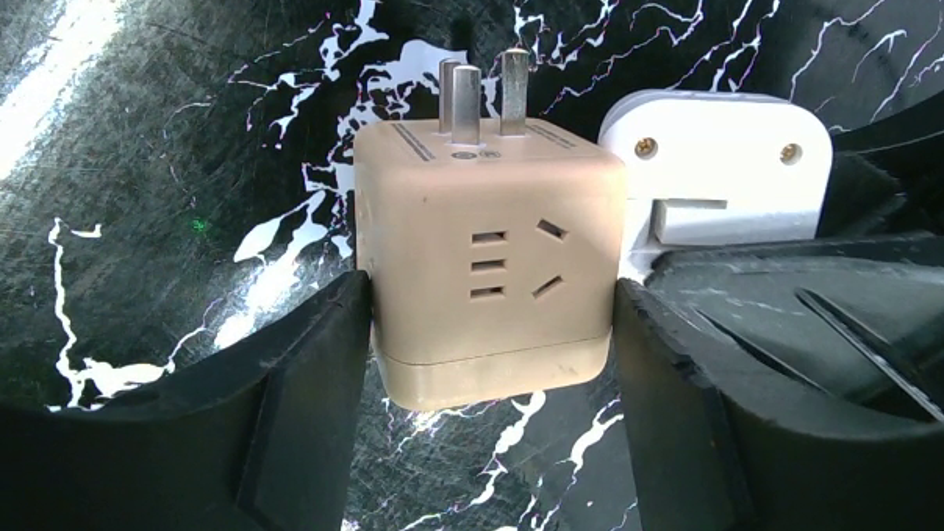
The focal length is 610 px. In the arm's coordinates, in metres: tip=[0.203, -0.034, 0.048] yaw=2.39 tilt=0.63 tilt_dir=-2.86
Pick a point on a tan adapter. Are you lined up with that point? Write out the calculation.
Tan adapter: pixel (491, 219)
Where the gripper would land if lowered straight down: (494, 297)
Gap right in the picture ~ -0.007 m
Gap up in the picture ~ 0.026 m
Picture right, in the arm's axes = (cos(yaw), sin(yaw)) = (cos(2.39), sin(2.39)) = (-0.731, 0.683)
Picture up, in the arm's axes = (-sin(yaw), cos(yaw)) = (-0.683, -0.731)
Move = gap right * picture right + gap up * picture up = -0.007 * (-0.731, 0.683) + 0.026 * (-0.683, -0.731) = (-0.013, -0.024) m
Target = tip + move = (0.203, -0.034) + (-0.013, -0.024) = (0.190, -0.058) m
Distance to move = sqrt((-0.013)**2 + (-0.024)**2) = 0.027 m
Lined up (within 0.02 m)? 0.027 >= 0.02, so no
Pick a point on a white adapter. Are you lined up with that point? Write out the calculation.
White adapter: pixel (727, 166)
Where the gripper would land if lowered straight down: (494, 297)
Gap right in the picture ~ 0.059 m
Gap up in the picture ~ 0.031 m
Picture right, in the arm's axes = (cos(yaw), sin(yaw)) = (cos(2.39), sin(2.39)) = (-0.731, 0.683)
Picture up, in the arm's axes = (-sin(yaw), cos(yaw)) = (-0.683, -0.731)
Move = gap right * picture right + gap up * picture up = 0.059 * (-0.731, 0.683) + 0.031 * (-0.683, -0.731) = (-0.064, 0.018) m
Target = tip + move = (0.203, -0.034) + (-0.064, 0.018) = (0.139, -0.016) m
Distance to move = sqrt((-0.064)**2 + 0.018**2) = 0.066 m
Lined up (within 0.02 m)? 0.066 >= 0.02, so no
